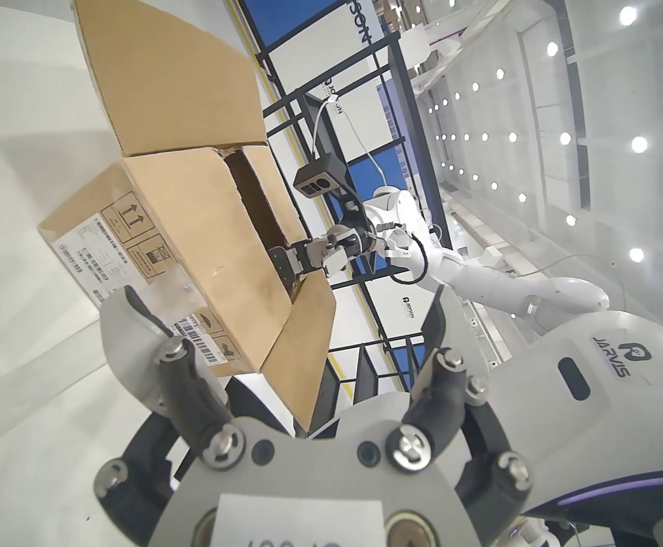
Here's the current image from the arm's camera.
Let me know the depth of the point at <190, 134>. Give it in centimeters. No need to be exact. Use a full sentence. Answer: Along the camera's viewing axis, the point at <190, 134> is 25 centimeters out.
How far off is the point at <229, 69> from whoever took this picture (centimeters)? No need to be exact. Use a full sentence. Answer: In camera coordinates, the point at <229, 69> has a depth of 32 centimeters.
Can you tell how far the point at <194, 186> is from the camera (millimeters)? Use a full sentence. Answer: The depth of the point at <194, 186> is 241 millimeters.
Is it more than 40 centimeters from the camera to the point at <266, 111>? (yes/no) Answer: Yes
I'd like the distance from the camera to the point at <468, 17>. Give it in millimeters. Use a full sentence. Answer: The distance between the lens and the point at <468, 17> is 3445 millimeters.
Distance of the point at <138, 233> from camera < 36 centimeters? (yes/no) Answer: Yes
